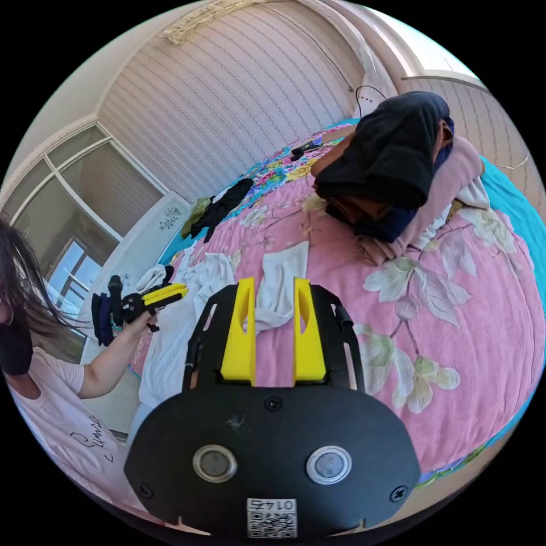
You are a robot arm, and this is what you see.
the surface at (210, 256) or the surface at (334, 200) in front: the surface at (334, 200)
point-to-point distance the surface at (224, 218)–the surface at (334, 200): 31 inches
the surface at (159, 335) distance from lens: 23 inches
